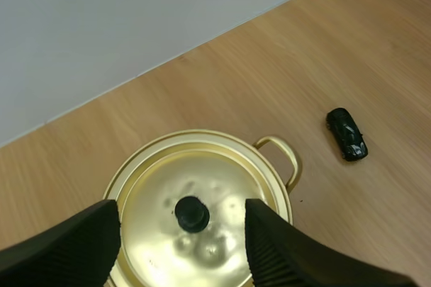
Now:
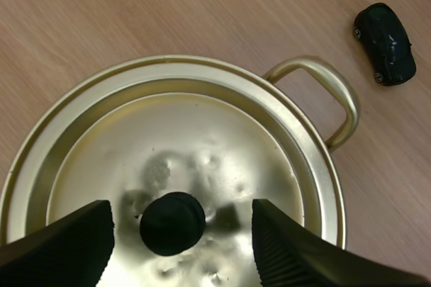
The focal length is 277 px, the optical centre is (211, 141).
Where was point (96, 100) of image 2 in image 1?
[158, 149]
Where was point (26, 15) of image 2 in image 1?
[121, 102]
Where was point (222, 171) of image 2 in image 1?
[222, 194]
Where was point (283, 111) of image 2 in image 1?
[261, 164]
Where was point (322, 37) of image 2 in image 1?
[305, 127]
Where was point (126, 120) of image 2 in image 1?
[172, 162]
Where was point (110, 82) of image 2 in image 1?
[167, 141]
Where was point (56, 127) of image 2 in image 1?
[135, 161]
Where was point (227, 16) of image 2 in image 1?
[242, 110]
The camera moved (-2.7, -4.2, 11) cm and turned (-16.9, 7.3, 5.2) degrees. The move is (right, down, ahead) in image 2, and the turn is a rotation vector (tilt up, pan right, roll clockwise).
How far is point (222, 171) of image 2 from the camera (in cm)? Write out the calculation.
Same point in image 1: (222, 194)
Lens distortion: small
With the camera's turn undone = (222, 194) rotated by (16.9, -7.3, -5.2) degrees = (188, 112)
Disparity in y = 112 - 171 = -59 px
Pixels from centre = 112 - 141 = -29 px
Depth = (focal length · move down - pixels from centre · move ahead) / disparity = (277 · (-4.2) - (-29) · 11) / (-59) = (-1163.4 - (-319)) / (-59) = -844.4 / (-59) = 14.3 cm
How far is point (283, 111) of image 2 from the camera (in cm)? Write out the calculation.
Same point in image 1: (261, 164)
Lens distortion: small
With the camera's turn undone = (261, 164) rotated by (16.9, -7.3, -5.2) degrees = (224, 79)
Disparity in x = 224 - 283 = -59 px
Pixels from centre = 224 - 211 = 13 px
Depth = (focal length · move right - pixels from centre · move ahead) / disparity = (277 · (-2.7) - 13 · 11) / (-59) = (-747.9 - 143) / (-59) = -890.9 / (-59) = 15.1 cm
